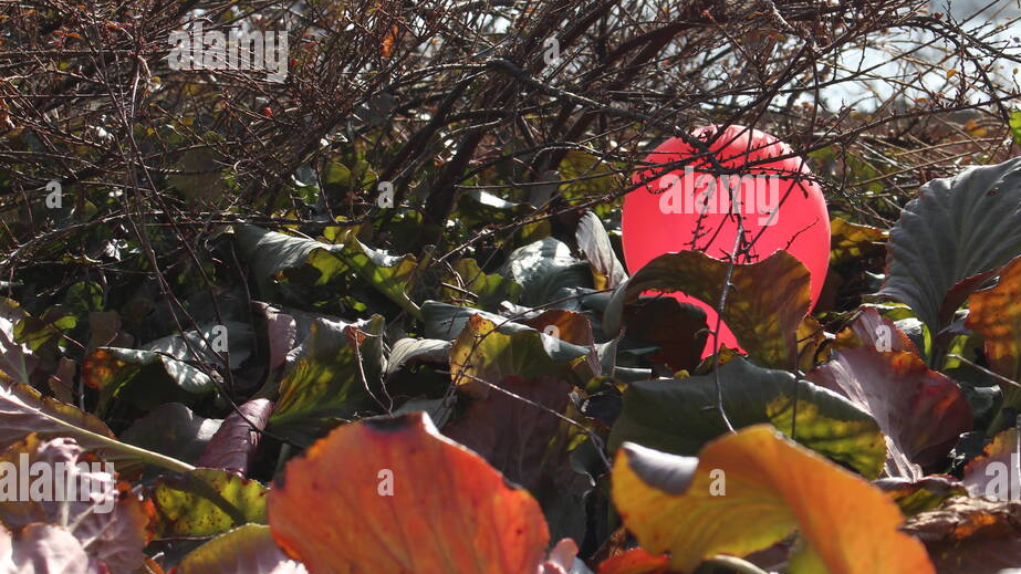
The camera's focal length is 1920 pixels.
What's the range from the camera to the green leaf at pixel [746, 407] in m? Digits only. 1.35
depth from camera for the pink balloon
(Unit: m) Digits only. 1.85
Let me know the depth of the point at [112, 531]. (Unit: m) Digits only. 1.26
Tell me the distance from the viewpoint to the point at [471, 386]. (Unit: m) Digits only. 1.40
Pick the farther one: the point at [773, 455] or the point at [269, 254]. point at [269, 254]
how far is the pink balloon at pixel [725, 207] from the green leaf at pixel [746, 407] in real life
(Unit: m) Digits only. 0.52
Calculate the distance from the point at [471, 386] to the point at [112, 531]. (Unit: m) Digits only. 0.27
